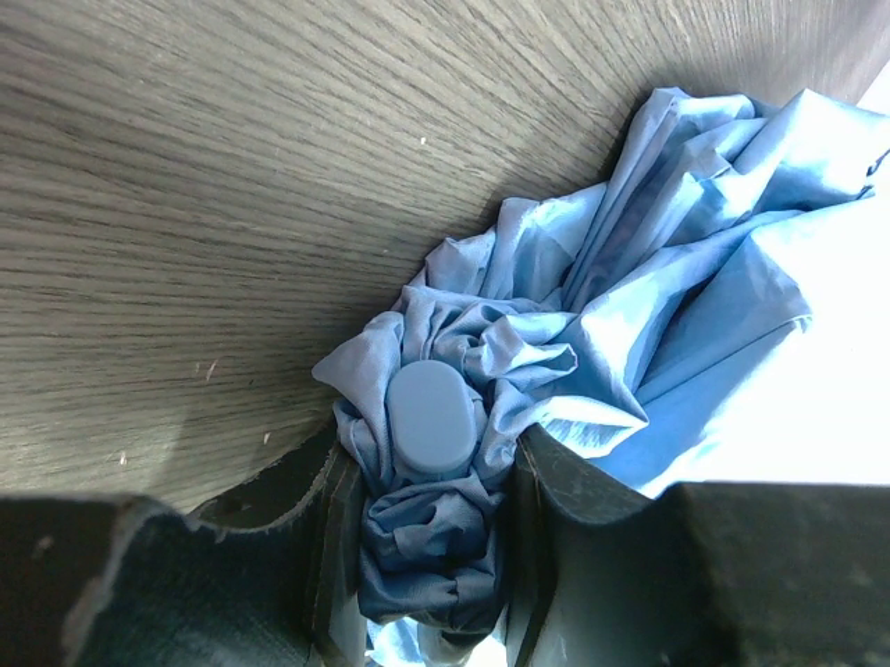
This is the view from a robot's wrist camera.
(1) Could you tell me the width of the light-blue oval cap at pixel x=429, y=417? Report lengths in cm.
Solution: 1.6 cm
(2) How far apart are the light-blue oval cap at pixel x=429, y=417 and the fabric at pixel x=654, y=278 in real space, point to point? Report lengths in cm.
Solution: 8.1 cm
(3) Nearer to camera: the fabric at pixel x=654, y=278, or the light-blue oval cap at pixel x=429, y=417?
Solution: the light-blue oval cap
